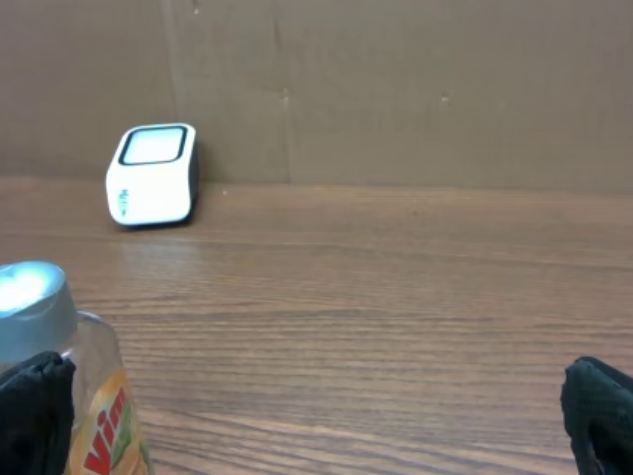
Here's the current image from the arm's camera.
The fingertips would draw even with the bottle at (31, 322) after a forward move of 6.4cm.
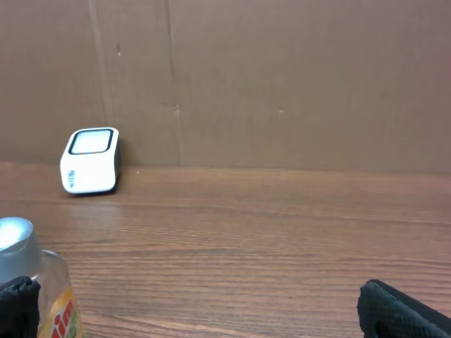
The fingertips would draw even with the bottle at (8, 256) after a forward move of 6.2cm.
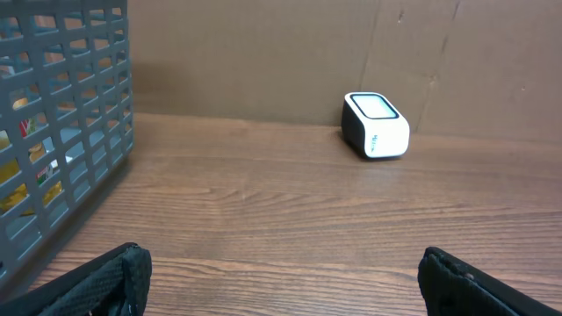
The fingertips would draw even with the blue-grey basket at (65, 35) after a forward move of 18.6cm.
